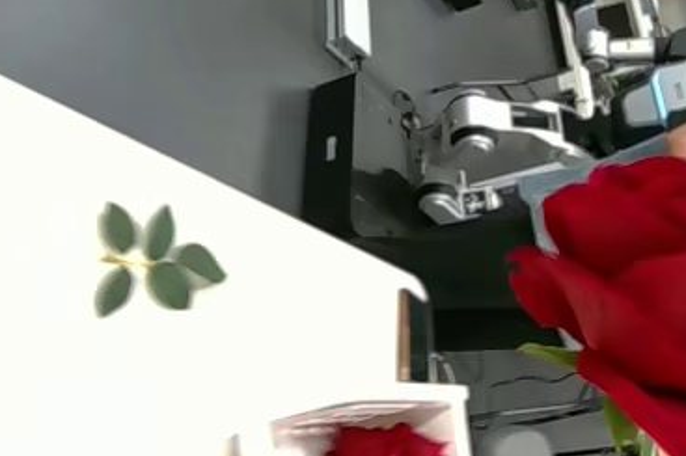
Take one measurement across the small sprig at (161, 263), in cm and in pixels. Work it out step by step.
Real size ≈ 8.4 cm
Endpoints: (159, 303), (164, 206)
Size in the image = sqrt((164 - 159)^2 + (303 - 206)^2) = 97 px
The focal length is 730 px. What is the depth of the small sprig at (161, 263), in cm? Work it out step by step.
Depth = focal length * real size / size in the image = 730 * 8.4 / 97 = 63.2 cm
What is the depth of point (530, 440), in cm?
206.3
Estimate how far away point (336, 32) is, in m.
2.694
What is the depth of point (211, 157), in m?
1.935
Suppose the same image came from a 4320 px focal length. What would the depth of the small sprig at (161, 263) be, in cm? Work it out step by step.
Depth = focal length * real size / size in the image = 4320 * 8.4 / 97 = 374.1 cm
